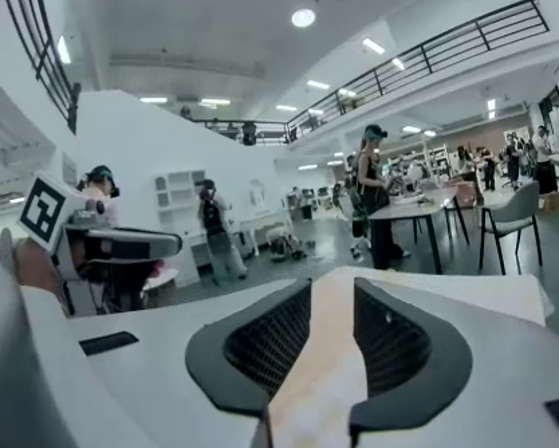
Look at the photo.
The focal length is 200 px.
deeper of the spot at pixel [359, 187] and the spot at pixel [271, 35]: spot at pixel [271, 35]
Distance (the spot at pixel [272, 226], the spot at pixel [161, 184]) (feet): 7
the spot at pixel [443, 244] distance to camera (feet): 7
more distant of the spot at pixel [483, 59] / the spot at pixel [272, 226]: spot at pixel [272, 226]
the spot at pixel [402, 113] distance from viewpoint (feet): 12
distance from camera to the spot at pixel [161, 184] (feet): 11
